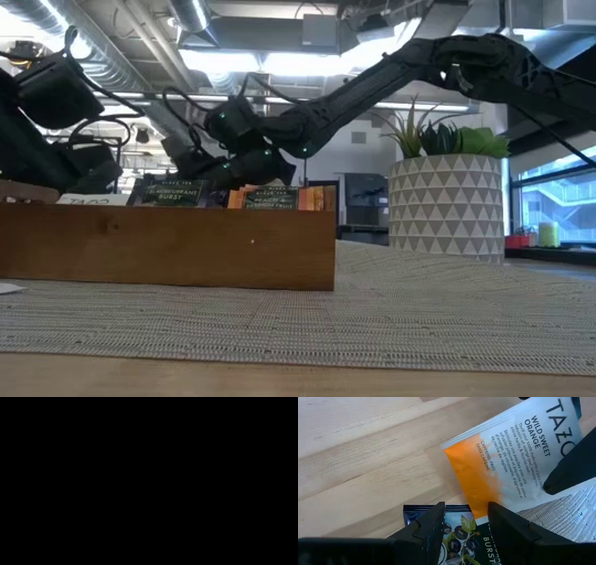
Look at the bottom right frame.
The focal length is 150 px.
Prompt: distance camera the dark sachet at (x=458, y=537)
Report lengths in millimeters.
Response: 108 millimeters

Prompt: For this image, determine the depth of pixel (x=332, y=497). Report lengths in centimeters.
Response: 10.1 centimeters

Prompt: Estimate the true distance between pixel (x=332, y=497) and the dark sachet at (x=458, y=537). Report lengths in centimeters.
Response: 9.2 centimeters

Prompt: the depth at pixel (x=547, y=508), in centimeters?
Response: 13.6 centimeters

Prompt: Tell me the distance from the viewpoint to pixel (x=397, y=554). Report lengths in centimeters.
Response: 4.2 centimeters

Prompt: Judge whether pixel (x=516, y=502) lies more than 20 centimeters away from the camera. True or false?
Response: false

